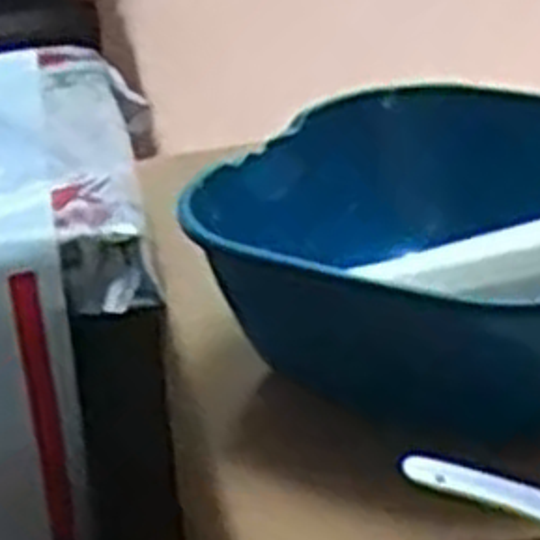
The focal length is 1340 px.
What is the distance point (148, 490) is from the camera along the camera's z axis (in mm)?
761

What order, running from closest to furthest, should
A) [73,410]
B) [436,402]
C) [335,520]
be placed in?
[335,520]
[436,402]
[73,410]

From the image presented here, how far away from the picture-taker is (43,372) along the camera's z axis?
2.378 feet

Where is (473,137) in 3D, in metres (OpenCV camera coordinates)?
(0.097, -0.063, 0.637)

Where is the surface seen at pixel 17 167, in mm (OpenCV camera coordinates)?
(-145, -59, 786)

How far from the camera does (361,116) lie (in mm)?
638

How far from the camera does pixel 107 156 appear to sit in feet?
2.59

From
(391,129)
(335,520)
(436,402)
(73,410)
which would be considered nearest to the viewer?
(335,520)

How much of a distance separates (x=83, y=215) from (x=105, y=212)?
0.044ft

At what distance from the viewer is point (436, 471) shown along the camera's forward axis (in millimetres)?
481

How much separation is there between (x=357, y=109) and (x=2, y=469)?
28.9 centimetres

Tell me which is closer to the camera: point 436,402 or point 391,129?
point 436,402

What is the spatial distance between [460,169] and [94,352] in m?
0.22

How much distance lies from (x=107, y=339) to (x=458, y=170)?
208 mm

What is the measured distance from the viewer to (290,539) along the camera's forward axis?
50.0 cm

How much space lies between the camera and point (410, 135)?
2.088 ft

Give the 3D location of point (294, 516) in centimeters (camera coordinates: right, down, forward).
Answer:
(0.9, 9.4, 51.3)

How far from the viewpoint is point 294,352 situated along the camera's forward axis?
59.1 centimetres

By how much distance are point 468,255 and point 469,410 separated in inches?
2.79

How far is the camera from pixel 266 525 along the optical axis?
1.674 ft

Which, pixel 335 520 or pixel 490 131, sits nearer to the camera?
pixel 335 520

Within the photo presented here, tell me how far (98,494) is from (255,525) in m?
0.27

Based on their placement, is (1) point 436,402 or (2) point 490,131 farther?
(2) point 490,131
